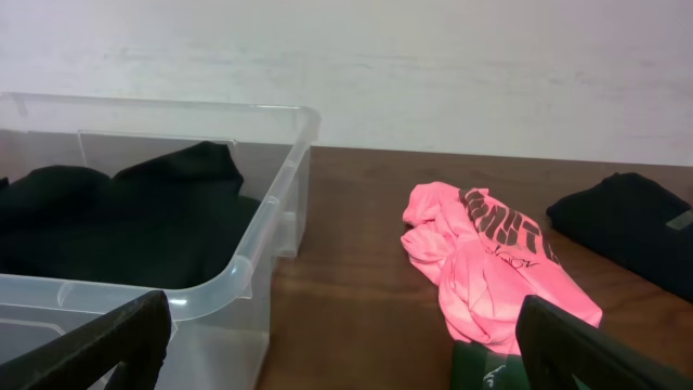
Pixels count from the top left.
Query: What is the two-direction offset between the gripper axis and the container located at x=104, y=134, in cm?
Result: Aligning the claw with the container located at x=104, y=134 in the tool frame takes 27.6 centimetres to the left and 3.3 centimetres down.
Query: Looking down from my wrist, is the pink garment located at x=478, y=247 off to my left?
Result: Nope
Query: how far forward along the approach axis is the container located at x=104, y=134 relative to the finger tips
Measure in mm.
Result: Close to 317 millimetres.
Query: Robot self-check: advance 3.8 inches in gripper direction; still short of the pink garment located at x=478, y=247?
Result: Yep
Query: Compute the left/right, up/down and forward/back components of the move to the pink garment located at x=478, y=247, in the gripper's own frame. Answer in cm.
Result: The fingertips will meet the pink garment located at x=478, y=247 after a gripper-frame move of 12.4 centimetres to the right, 11.0 centimetres down and 20.5 centimetres forward.
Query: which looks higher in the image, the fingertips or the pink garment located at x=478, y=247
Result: The pink garment located at x=478, y=247 is higher in the image.
